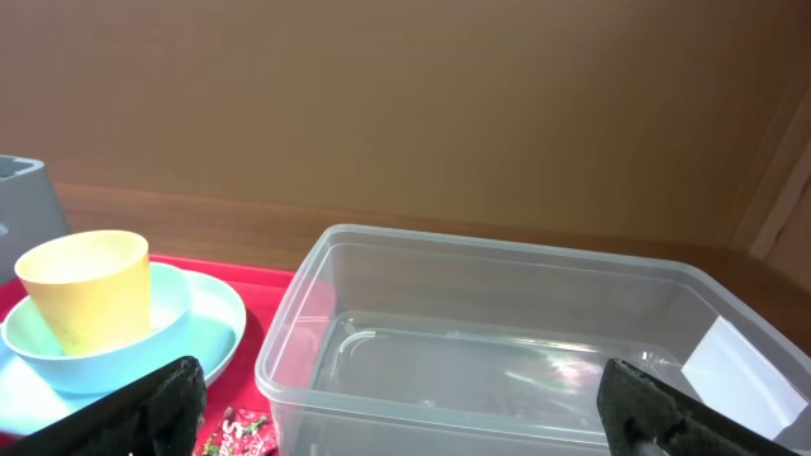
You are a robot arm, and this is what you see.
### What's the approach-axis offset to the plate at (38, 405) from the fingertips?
12.8 centimeters

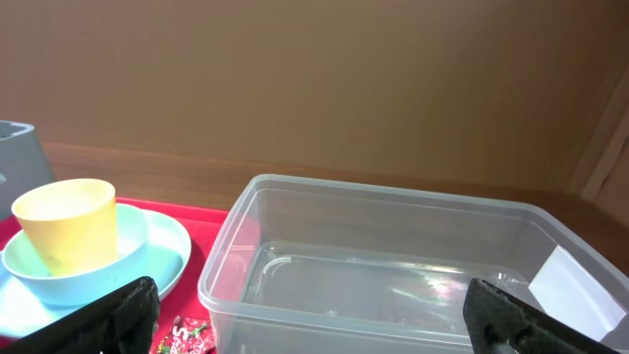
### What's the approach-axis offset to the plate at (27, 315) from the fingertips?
12.8 centimeters

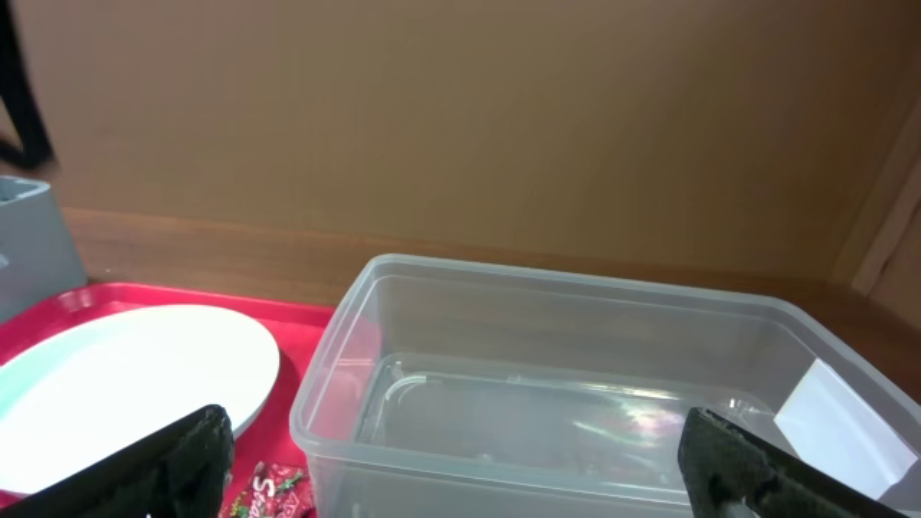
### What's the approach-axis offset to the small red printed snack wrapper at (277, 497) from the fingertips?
10.9 centimeters

